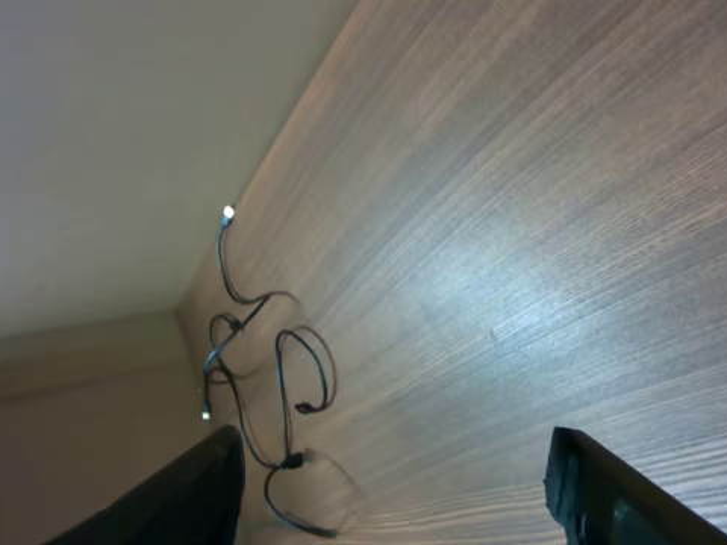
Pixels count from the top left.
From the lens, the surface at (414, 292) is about 51.6 cm away.
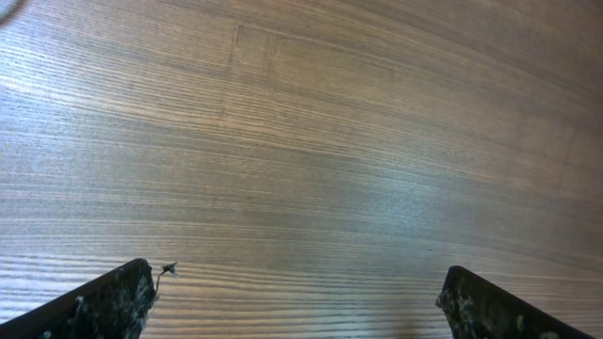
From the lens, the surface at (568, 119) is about 42.9 cm away.
